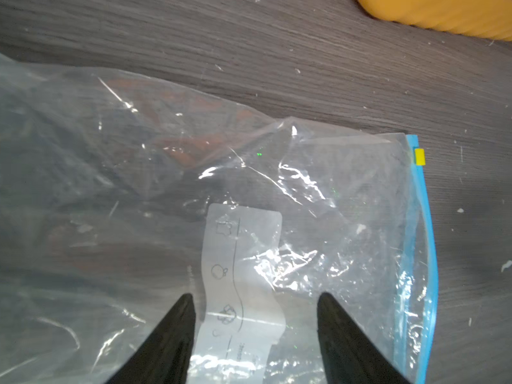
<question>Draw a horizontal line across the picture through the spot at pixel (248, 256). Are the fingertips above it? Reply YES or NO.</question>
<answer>NO.</answer>
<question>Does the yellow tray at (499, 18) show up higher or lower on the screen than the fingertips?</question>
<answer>In the picture, the yellow tray at (499, 18) appears higher than the fingertips.</answer>
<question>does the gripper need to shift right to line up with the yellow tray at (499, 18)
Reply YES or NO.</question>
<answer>YES.</answer>
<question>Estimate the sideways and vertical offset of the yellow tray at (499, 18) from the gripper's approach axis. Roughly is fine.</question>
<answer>You'd move 22 cm to the right and 13 cm up.</answer>
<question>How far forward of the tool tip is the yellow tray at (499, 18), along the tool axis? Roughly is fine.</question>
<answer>About 17 cm, forward only.</answer>
